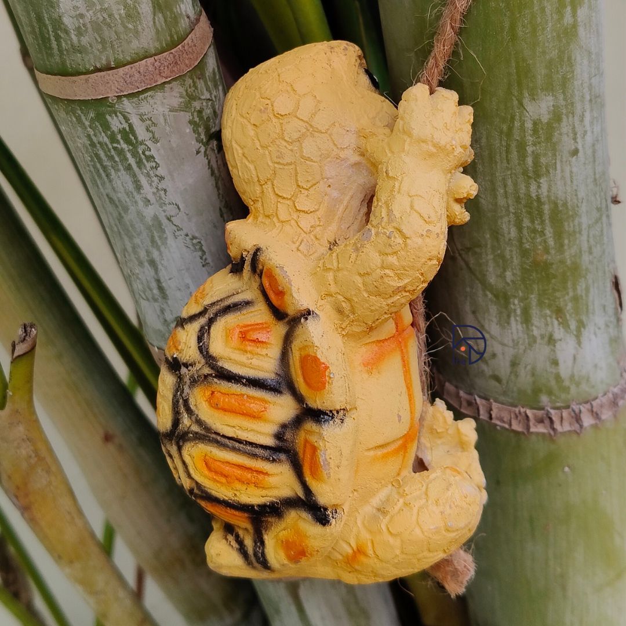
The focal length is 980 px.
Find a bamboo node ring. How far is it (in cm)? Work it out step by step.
Location: (133, 71)
Opposite edges: (44, 93), (210, 44)
Size in pixels = sqrt((210 - 44)**2 + (93 - 44)**2) = 173 px
Real size ~ 5.2 cm
Distance from the camera = focal length * real size / size in pixels = 980 * 5.2 / 173 = 29.5 cm
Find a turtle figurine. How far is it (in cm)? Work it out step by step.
Location: (326, 334)
Opposite edges: (311, 574), (337, 44)
Size in pixels = sqrt((337 - 311)**2 + (574 - 44)**2) = 531 px
Real size ~ 15.8 cm
Distance from the camera = focal length * real size / size in pixels = 980 * 15.8 / 531 = 29.2 cm
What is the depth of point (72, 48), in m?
0.29
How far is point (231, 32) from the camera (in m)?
0.39
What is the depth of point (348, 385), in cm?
28.1
